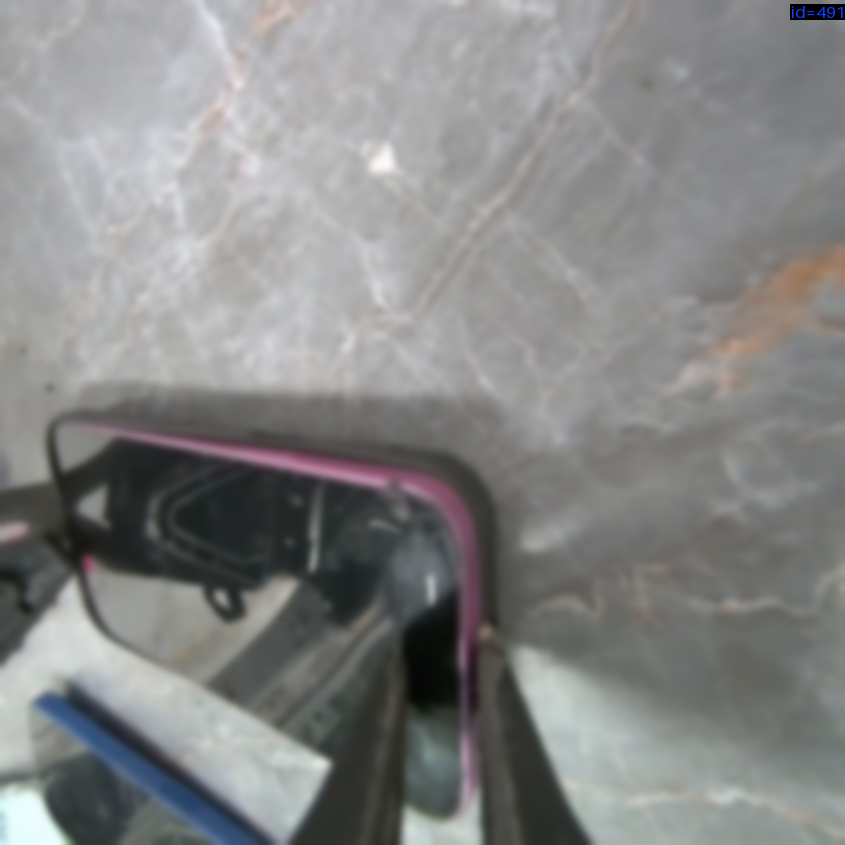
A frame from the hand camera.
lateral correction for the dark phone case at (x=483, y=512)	Right 0.010 m.
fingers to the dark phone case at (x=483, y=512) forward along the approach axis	0.016 m.
